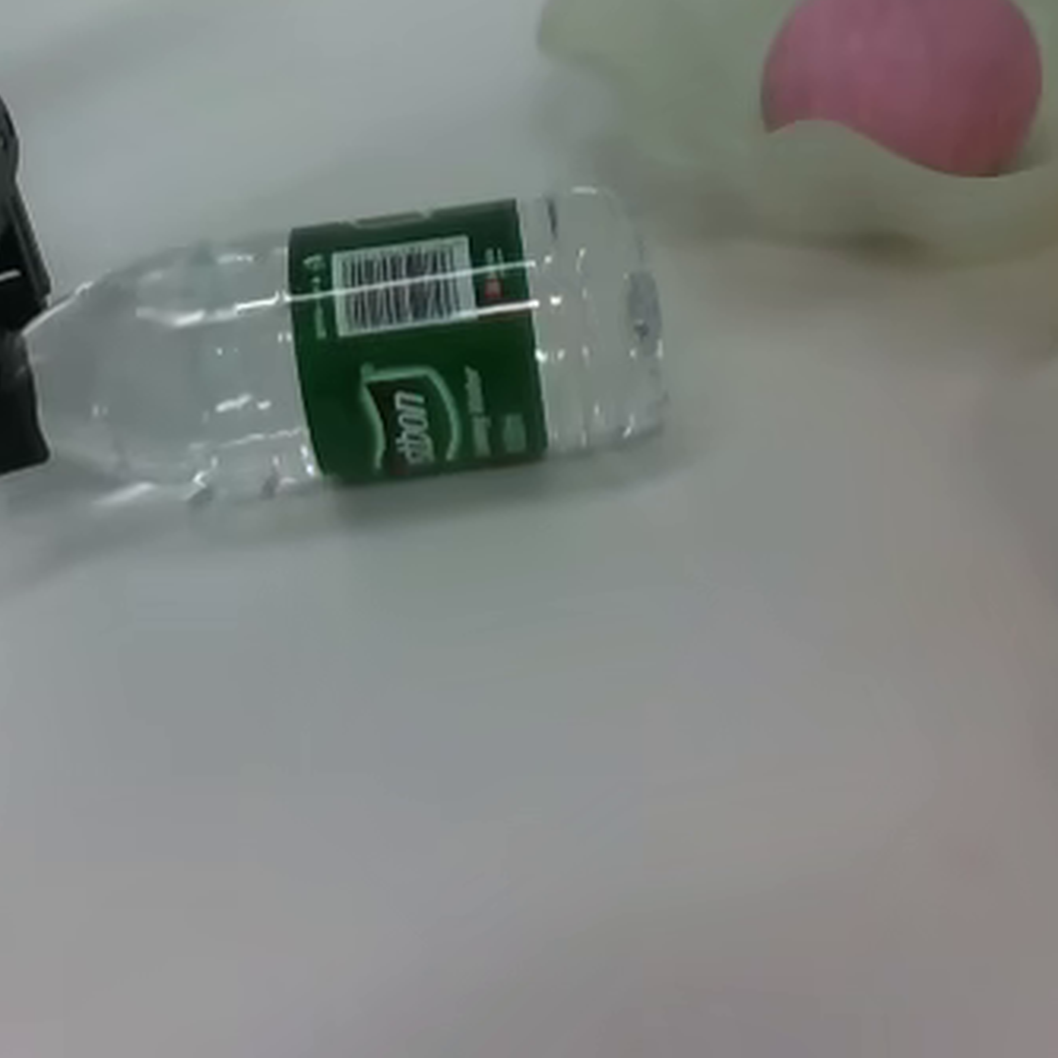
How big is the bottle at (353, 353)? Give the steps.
Actual size ≈ 14.6 cm
Endpoints: (39, 397), (657, 312)
Size in pixels = sqrt((657 - 39)^2 + (397 - 312)^2) = 624 px
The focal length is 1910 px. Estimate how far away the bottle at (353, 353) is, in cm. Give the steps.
Depth = focal length * actual size / size in pixels = 1910 * 14.6 / 624 = 44.7 cm
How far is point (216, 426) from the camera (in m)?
0.441
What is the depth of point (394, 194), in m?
0.574
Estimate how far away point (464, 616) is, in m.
0.422
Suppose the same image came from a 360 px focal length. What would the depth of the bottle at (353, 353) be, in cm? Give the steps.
Depth = focal length * actual size / size in pixels = 360 * 14.6 / 624 = 8.4 cm
